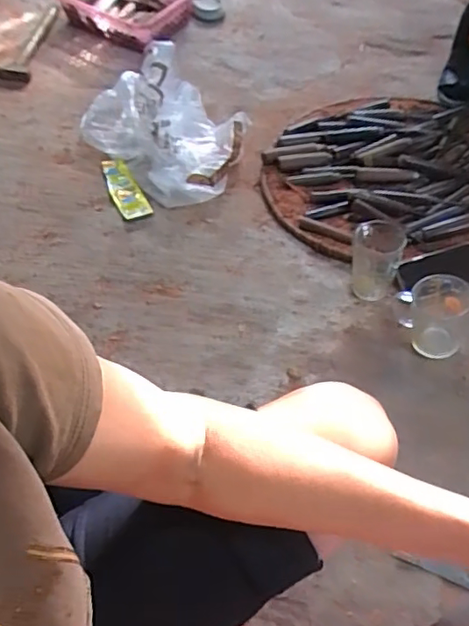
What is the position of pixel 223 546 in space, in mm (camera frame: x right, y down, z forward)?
(-8, 181, 421)

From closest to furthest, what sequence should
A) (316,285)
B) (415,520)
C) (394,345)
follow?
1. (415,520)
2. (394,345)
3. (316,285)

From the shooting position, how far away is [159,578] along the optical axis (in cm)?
43.7

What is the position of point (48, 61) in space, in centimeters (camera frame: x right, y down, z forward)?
(-38.8, -52.3, 123.4)

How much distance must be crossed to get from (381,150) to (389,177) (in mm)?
65

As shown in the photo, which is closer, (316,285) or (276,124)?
(316,285)

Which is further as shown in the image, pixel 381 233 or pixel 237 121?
pixel 237 121

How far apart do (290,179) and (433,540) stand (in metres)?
0.842

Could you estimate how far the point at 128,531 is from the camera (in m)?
0.435

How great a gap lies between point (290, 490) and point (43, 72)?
44.69 inches

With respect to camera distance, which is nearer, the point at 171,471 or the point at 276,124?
the point at 171,471

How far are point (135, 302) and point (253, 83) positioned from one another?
25.00 inches

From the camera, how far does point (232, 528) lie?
41.6cm

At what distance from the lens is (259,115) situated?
48.70 inches

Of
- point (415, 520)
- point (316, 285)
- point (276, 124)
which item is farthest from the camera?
point (276, 124)

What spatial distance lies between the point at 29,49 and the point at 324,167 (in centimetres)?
66.8

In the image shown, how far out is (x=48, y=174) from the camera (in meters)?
1.086

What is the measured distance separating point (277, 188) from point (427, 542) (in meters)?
0.830

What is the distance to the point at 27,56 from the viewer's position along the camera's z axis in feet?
3.997

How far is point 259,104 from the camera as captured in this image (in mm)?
1248

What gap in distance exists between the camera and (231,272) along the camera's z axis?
96.4cm

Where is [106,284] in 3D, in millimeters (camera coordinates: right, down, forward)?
(-209, -45, 934)

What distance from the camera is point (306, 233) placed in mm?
1010
